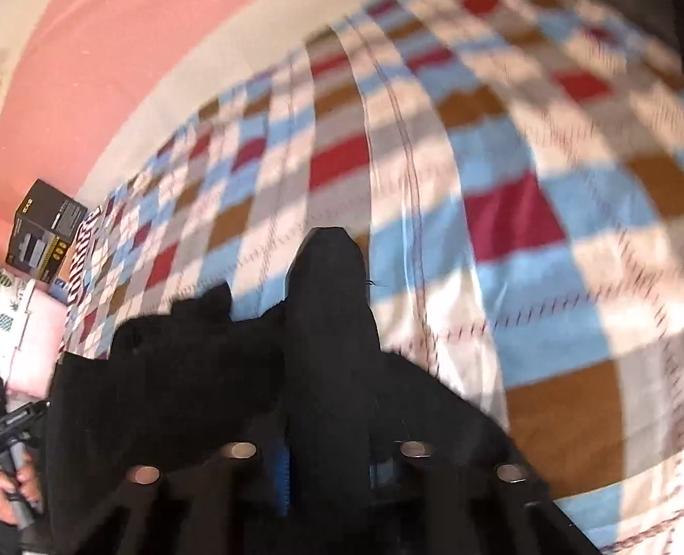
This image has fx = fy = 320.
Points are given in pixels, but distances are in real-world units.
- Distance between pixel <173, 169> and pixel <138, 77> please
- Roughly 0.309 m.
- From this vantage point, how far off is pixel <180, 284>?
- Roughly 0.374 m.
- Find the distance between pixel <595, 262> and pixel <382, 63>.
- Roughly 0.404 m.
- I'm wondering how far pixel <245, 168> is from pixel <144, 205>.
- Roughly 0.351 m.
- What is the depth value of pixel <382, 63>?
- Roughly 0.395 m.
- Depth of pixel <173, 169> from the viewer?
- Roughly 0.597 m.
